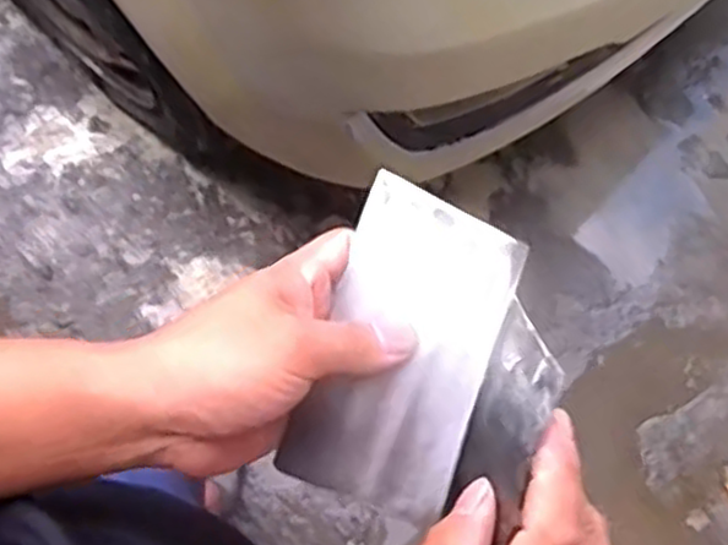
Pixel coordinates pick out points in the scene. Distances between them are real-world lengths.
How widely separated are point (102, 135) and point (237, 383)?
1272 mm

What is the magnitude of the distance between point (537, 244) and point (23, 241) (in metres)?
0.838

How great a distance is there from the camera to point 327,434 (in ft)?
1.266

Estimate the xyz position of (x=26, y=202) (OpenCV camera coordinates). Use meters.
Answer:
(-0.565, -0.117, 1.474)

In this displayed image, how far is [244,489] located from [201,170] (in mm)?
513

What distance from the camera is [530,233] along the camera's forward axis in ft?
4.827

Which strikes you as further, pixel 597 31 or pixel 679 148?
pixel 679 148

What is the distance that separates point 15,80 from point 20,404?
135.6cm

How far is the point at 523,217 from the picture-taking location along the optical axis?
1495mm

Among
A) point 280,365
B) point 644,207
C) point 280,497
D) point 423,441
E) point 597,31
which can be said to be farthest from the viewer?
point 644,207

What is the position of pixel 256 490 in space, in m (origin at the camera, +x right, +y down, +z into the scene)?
(-0.167, 0.339, 1.374)

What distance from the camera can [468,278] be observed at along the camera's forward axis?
386mm

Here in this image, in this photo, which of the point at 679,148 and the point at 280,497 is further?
the point at 679,148

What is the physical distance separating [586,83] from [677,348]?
551 millimetres

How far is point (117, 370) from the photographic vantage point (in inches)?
13.58

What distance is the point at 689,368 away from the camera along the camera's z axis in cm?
145.1

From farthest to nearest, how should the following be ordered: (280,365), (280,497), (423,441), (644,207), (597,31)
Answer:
(644,207) → (280,497) → (597,31) → (423,441) → (280,365)

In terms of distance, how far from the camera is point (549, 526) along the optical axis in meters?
0.287

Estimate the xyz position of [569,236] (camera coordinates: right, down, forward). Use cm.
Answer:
(34.5, -6.0, 147.5)

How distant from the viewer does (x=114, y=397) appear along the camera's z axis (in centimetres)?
33.9

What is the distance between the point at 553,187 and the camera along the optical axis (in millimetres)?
1519

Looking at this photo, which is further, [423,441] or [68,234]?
[68,234]

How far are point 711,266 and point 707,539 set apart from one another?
1.459 ft
